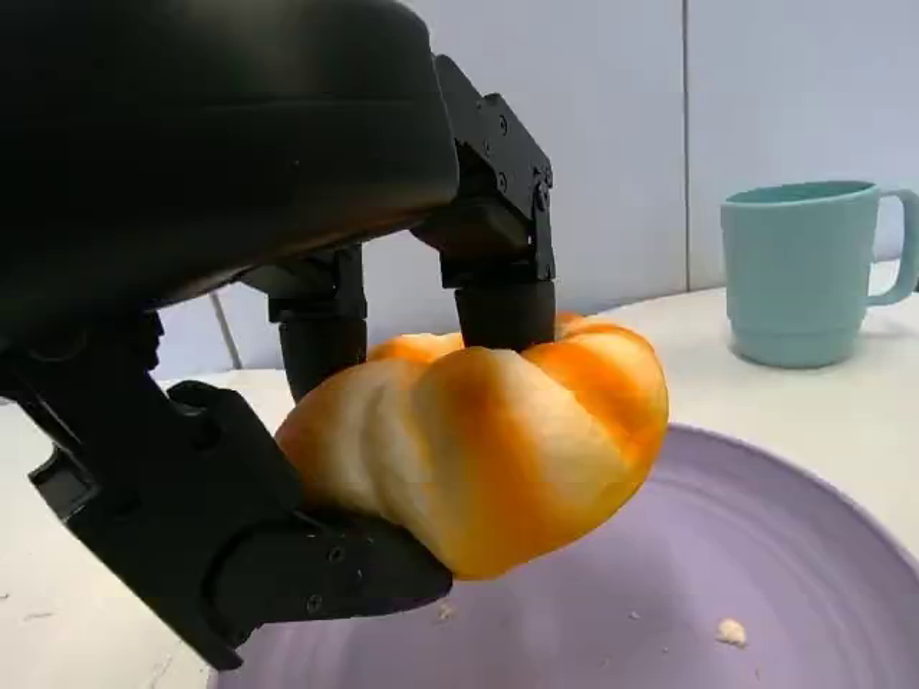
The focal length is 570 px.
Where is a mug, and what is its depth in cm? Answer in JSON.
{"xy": [804, 273], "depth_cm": 27.9}
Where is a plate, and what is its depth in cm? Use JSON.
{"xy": [748, 573], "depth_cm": 17.5}
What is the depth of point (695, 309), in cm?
40.9
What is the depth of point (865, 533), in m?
0.157
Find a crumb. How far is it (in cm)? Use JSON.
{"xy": [733, 632], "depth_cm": 16.0}
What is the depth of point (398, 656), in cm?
17.6
